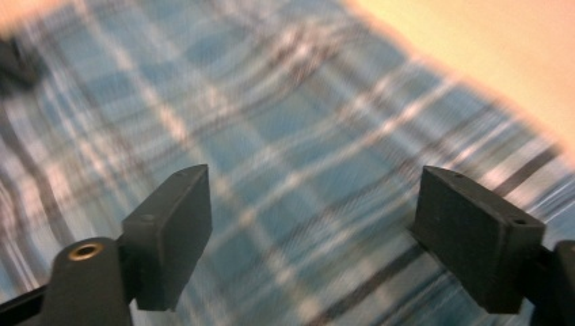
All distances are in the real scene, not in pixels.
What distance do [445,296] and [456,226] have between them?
0.059 metres

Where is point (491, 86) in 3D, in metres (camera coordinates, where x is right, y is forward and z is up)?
(0.140, 0.200, 0.052)

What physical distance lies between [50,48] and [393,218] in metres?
0.238

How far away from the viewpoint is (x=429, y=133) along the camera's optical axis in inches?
6.96

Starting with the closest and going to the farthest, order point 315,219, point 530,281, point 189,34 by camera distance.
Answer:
1. point 530,281
2. point 315,219
3. point 189,34

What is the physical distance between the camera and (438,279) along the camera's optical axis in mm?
126

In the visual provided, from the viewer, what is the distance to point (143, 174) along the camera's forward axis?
153 mm

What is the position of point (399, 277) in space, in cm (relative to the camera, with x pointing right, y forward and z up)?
(5.2, 13.5, -5.3)

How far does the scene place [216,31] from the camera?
210 mm

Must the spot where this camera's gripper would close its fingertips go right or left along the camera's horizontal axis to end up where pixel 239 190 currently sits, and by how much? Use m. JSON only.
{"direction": "left", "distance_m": 0.033}

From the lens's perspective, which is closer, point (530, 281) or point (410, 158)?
point (530, 281)

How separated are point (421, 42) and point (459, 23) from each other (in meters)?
0.045

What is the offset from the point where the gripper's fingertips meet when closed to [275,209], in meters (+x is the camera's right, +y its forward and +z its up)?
(-0.014, 0.036, -0.017)

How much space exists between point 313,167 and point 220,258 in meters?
0.067

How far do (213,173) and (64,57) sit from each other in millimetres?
133

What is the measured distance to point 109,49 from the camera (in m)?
0.196

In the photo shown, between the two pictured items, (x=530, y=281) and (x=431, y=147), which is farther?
(x=431, y=147)

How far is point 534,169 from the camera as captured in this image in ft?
0.551

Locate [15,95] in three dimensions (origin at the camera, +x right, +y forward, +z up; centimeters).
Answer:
(-15.9, 17.2, 3.9)

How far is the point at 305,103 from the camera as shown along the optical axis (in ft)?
0.600

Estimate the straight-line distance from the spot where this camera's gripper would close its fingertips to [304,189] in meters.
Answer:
0.043

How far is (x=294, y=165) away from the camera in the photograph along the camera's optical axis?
0.162 metres

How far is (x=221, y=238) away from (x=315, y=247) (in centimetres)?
4.4

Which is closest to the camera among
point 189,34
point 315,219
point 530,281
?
point 530,281

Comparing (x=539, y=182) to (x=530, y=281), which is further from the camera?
(x=539, y=182)

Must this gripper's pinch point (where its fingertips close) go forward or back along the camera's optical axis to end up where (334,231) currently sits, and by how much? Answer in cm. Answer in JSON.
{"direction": "forward", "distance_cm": 3.2}

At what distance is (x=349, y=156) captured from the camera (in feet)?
0.546
